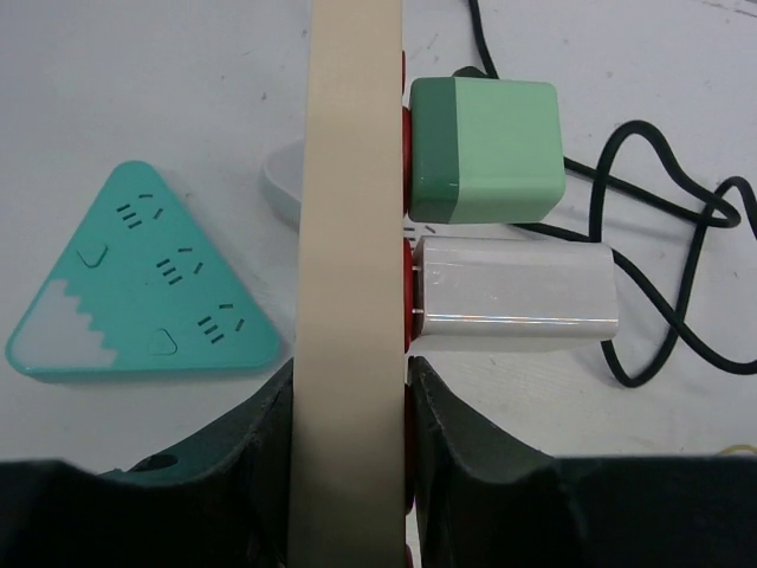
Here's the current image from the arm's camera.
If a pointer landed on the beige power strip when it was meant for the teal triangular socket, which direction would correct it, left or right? left
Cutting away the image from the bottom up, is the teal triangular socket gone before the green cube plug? yes
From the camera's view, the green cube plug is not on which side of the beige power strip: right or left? left
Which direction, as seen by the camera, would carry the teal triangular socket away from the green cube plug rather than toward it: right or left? left
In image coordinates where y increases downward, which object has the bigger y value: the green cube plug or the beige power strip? the beige power strip
